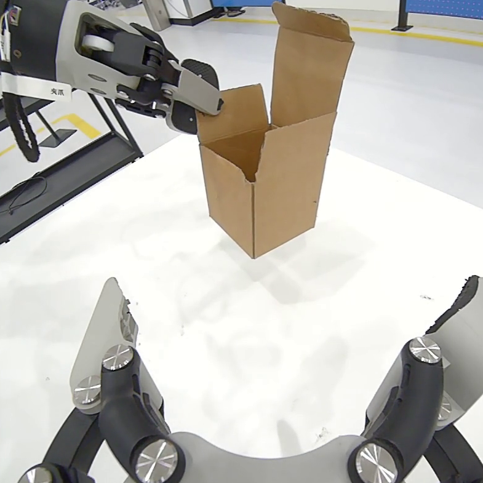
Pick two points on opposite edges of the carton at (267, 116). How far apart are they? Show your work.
Real span ≈ 20.7 cm
Opposite edges: (240, 247), (291, 6)
Span in pixels = √((291 - 240)² + (247 - 6)²) = 246 px
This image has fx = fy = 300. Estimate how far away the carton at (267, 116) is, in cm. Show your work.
Depth = focal length · real span / span in pixels = 300 · 20.7 / 246 = 25.2 cm
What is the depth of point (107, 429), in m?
0.07
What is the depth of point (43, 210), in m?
1.25
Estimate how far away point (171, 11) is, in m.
3.68
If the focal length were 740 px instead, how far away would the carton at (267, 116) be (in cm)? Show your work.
Depth = focal length · real span / span in pixels = 740 · 20.7 / 246 = 62.3 cm
